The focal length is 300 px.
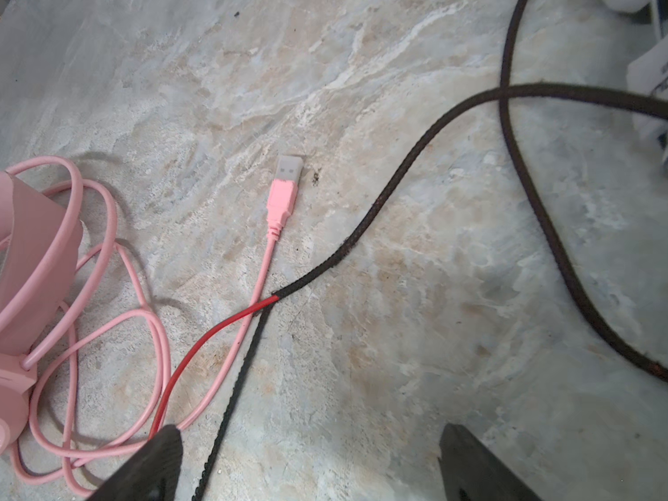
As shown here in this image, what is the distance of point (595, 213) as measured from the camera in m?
0.14

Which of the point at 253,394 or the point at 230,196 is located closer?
the point at 253,394

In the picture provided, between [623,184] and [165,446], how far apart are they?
198 mm

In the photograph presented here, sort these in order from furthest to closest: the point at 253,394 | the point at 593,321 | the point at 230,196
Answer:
the point at 230,196 > the point at 253,394 > the point at 593,321

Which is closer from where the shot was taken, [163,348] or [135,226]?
[163,348]

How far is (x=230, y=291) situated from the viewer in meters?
0.18

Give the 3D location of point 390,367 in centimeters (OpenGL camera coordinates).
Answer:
(2.6, -5.2, -14.2)

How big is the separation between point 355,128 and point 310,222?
0.06m

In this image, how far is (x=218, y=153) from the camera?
0.715 feet

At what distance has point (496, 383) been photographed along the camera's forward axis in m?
0.13

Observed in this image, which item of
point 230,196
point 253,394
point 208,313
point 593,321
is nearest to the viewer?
point 593,321

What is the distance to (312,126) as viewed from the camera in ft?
0.66

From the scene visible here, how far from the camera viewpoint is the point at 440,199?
0.16 meters

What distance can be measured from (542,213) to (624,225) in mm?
29

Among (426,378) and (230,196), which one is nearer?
(426,378)

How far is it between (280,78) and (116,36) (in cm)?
23.1

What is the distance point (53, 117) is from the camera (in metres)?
0.30

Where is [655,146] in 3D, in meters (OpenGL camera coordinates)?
(0.136, 0.041, -0.144)

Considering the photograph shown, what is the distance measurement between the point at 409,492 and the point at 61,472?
0.700 ft

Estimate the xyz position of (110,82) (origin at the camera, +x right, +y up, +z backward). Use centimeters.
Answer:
(-22.3, 15.6, -29.1)

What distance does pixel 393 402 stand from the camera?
0.449 ft

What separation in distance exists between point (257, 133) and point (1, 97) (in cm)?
40.6

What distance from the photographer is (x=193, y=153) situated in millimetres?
225
